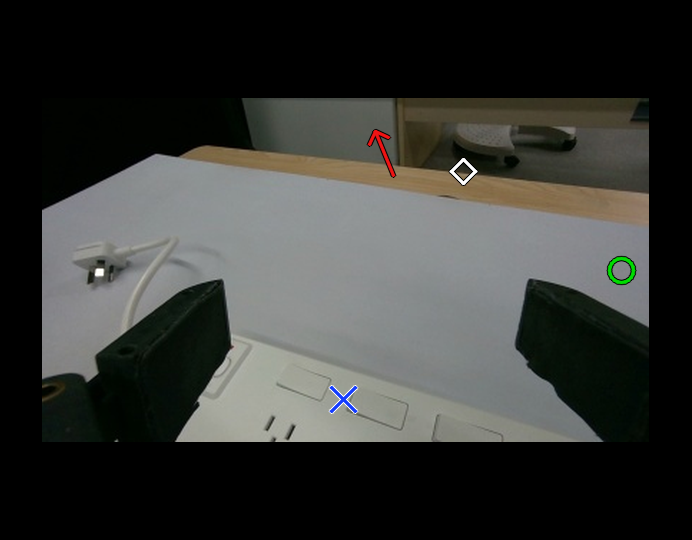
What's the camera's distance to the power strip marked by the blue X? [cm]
16.4 cm
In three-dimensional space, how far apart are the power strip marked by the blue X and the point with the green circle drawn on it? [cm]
22.7 cm
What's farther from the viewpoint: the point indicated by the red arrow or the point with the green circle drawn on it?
the point indicated by the red arrow
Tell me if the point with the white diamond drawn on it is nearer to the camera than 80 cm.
no
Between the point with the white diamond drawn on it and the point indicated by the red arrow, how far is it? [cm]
49.3 cm
